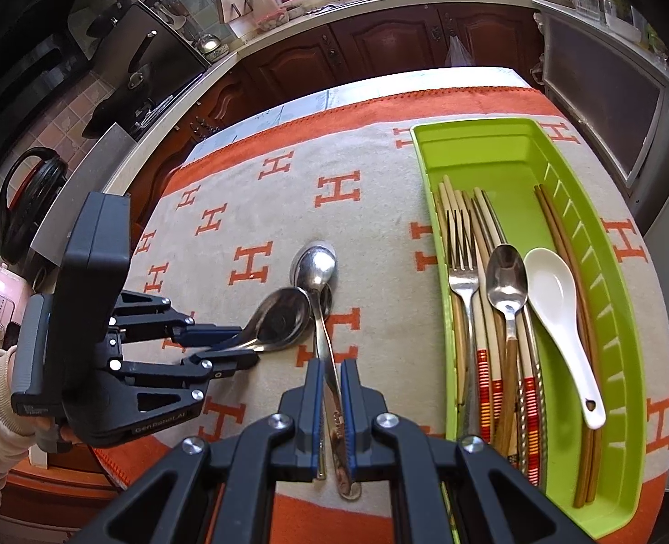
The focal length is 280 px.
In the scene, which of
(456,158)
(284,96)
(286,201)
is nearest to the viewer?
(456,158)

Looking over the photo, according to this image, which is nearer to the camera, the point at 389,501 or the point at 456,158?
the point at 389,501

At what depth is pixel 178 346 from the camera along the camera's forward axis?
24.7 centimetres

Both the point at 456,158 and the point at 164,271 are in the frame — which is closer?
the point at 456,158

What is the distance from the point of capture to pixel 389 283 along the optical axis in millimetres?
199

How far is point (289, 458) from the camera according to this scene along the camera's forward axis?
6.4 centimetres

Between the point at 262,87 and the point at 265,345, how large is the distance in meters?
1.074

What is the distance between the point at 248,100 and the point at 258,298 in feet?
3.093

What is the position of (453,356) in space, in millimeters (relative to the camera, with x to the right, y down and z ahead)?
(55, 38, 116)

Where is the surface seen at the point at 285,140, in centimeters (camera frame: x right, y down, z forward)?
(-6.9, -18.9, 36.3)

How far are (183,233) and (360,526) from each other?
0.389 meters

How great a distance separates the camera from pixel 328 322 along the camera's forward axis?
0.660ft

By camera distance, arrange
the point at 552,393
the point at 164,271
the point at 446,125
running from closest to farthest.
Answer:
the point at 552,393 → the point at 446,125 → the point at 164,271

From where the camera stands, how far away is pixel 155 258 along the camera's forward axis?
1.155ft

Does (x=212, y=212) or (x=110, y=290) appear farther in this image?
(x=212, y=212)

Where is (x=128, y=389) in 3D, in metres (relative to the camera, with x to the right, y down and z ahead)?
(-0.110, 0.060, 0.108)

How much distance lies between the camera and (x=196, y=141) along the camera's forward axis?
644 millimetres

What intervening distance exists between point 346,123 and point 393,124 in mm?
66

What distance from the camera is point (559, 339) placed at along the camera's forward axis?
0.121 metres

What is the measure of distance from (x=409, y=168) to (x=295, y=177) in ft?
0.422

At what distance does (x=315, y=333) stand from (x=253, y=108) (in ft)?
3.270

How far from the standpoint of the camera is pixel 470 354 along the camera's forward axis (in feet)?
0.483

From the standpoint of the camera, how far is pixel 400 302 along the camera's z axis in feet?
0.618
